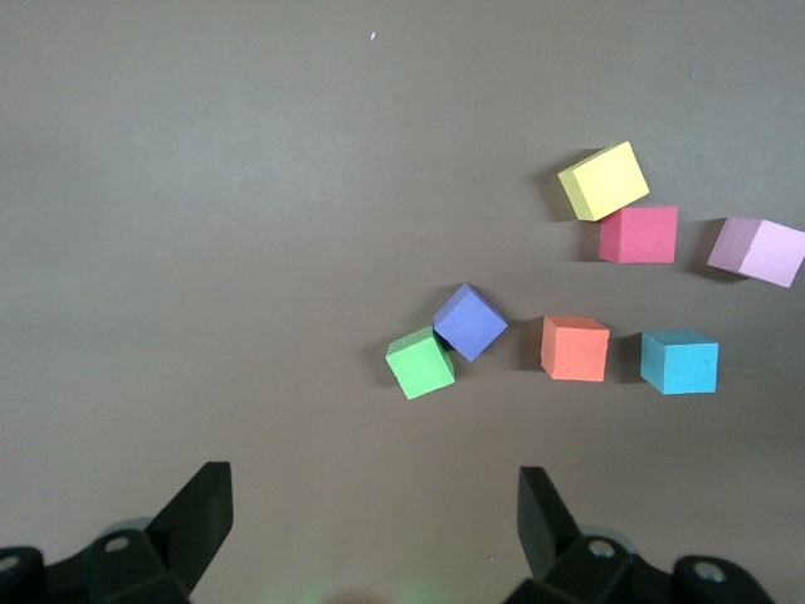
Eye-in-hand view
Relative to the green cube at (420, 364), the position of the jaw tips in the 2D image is lower.
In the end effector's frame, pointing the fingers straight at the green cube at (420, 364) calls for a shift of 2.6 cm to the right and 3.7 cm down.
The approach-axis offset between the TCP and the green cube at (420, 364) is 39.3 cm.
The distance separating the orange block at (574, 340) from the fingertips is 43.4 cm.
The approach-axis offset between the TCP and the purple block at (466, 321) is 38.6 cm.
